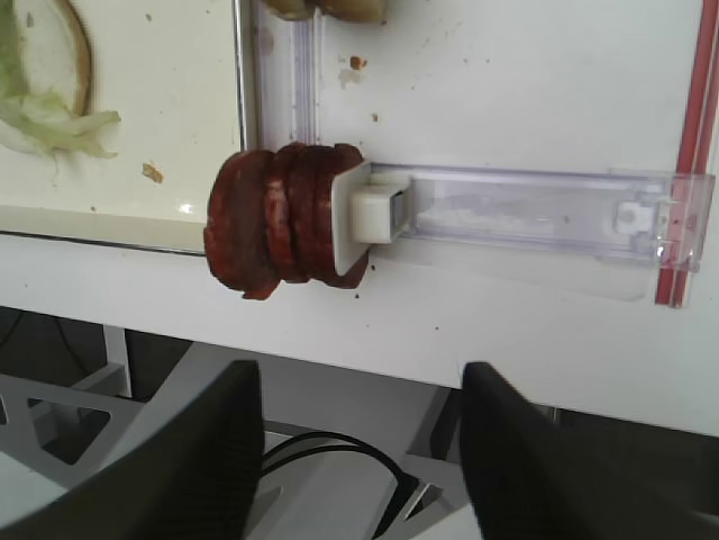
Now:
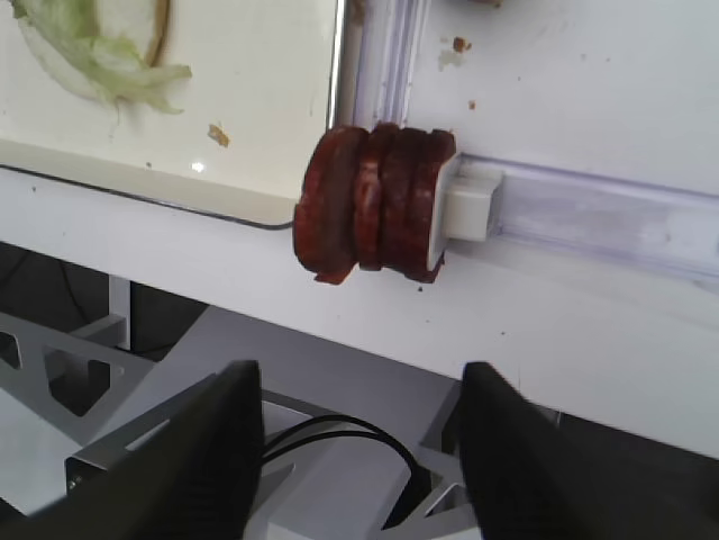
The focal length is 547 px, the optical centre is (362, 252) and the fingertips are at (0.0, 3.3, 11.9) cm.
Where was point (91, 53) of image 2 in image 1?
[22, 110]
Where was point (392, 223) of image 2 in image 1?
[303, 235]
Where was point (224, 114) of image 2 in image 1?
[155, 152]
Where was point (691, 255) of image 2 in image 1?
[590, 234]
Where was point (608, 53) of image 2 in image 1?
[492, 54]
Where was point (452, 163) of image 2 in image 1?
[355, 173]
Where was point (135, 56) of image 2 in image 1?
[63, 108]
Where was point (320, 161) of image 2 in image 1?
[222, 185]
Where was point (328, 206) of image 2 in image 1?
[236, 226]
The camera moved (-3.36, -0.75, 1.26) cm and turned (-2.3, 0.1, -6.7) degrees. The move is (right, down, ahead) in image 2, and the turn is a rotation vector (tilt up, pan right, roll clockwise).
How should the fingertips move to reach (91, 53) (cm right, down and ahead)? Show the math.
Same point in image 1: (22, 110)
Lens distortion: small
Corrected for the turn = (22, 110) rotated by (2.3, -0.1, 6.7) degrees = (37, 47)
Shift in x = 37 - 91 = -54 px
Pixels from centre = 37 - 362 = -325 px
Depth = (focal length * move right - pixels from centre * move ahead) / shift = (547 * (-3.36) - (-325) * 1.26) / (-54) = (-1837.92 - (-409.5)) / (-54) = -1428.42 / (-54) = 26.5 cm
Right of the camera ≈ -13.0 cm
Down from the camera ≈ -9.5 cm
Offset = (right, down, depth) - fingertips = (-13.0, -9.5, 26.5) - (0.0, 3.3, 11.9) = (-13.0, -12.8, 14.6) cm
Between the fingers? no
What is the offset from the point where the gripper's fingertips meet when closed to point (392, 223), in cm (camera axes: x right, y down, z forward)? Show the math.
Same point in image 1: (303, 235)
Lens distortion: small
Corrected for the turn = (303, 235) rotated by (2.3, -0.1, 6.7) degrees = (306, 206)
Shift in x = 306 - 392 = -86 px
Pixels from centre = 306 - 362 = -56 px
Depth = (focal length * move right - pixels from centre * move ahead) / shift = (547 * (-3.36) - (-56) * 1.26) / (-86) = (-1837.92 - (-70.56)) / (-86) = -1767.36 / (-86) = 20.6 cm
Right of the camera = (x - centre x) * depth / focal length = (392 - 362) * 20.6 / 547 = 1.1 cm
Down from the camera = (y - centre y) * depth / focal length = (223 - 252) * 20.6 / 547 = -1.1 cm
Offset = (right, down, depth) - fingertips = (1.1, -1.1, 20.6) - (0.0, 3.3, 11.9) = (1.1, -4.4, 8.7) cm
Between the fingers? no
